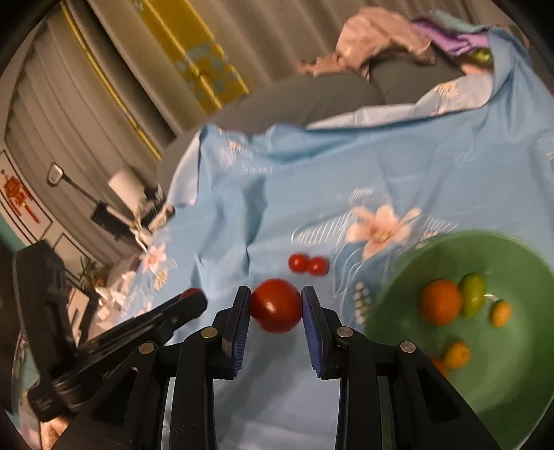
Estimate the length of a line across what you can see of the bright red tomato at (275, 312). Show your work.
Physical size ≈ 3.0 cm
Edges: (275, 278), (275, 333)
Size in the image = 333 - 278 = 55 px
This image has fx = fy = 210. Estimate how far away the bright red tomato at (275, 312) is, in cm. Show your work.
Distance = focal length * physical size / size in the image = 210 * 3.0 / 55 = 11.5 cm
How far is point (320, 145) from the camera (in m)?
0.483
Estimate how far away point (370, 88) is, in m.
0.392
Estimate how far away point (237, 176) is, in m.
0.555
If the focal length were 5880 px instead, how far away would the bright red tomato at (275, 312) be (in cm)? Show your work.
Distance = focal length * physical size / size in the image = 5880 * 3.0 / 55 = 320.7 cm
